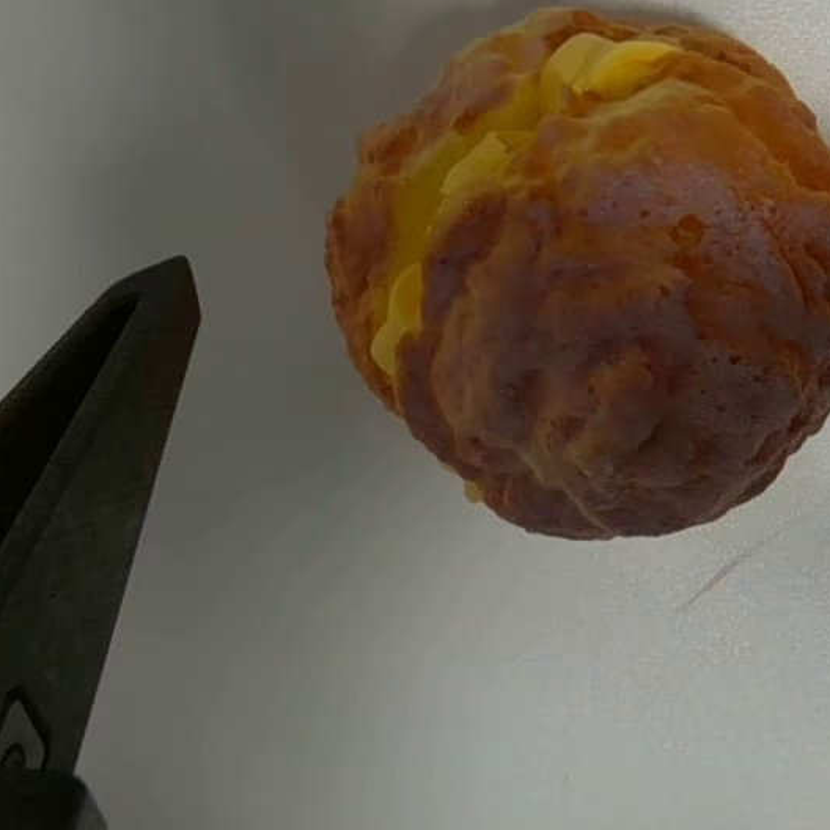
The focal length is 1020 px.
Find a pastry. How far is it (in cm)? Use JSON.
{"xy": [613, 280], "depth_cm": 11.6}
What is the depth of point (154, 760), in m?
0.217
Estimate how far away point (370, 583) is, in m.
0.199
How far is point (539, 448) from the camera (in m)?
0.124
